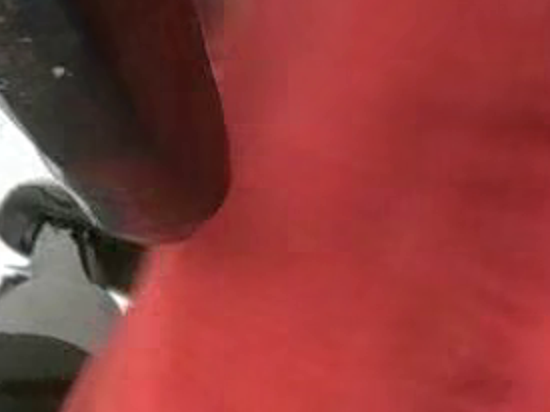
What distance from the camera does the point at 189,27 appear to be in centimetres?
7.8

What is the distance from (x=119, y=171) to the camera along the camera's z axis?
3.18 inches

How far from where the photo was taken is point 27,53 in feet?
0.210

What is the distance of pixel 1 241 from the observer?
2.357 feet

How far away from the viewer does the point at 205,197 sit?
9.4 centimetres

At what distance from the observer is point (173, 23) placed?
7.4 cm

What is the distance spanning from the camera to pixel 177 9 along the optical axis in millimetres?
74

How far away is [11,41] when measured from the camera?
0.063 m

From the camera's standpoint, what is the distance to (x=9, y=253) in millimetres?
723
